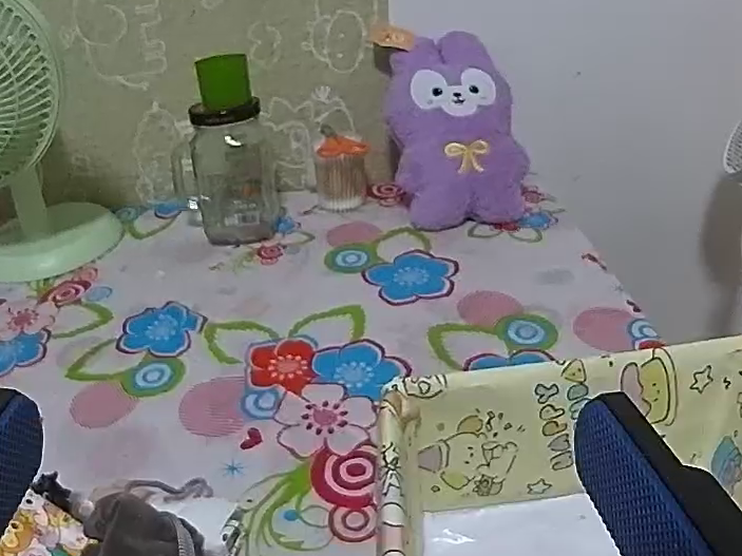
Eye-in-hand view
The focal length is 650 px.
Estimate the purple plush bunny at pixel (450, 101)'s real width, not how big it looks in the image. [cm] Digits only. 12.3
How far is the yellow cartoon-print fabric basket at pixel (725, 405) located from the purple plush bunny at pixel (450, 101) (cm)? Digits only. 44.1
How far from the camera would you say the purple plush bunny at pixel (450, 101) is (cm)? Digits only. 65.6
Which has the larger depth value, the green lid at pixel (221, 77) or the yellow cartoon-print fabric basket at pixel (725, 405)? green lid
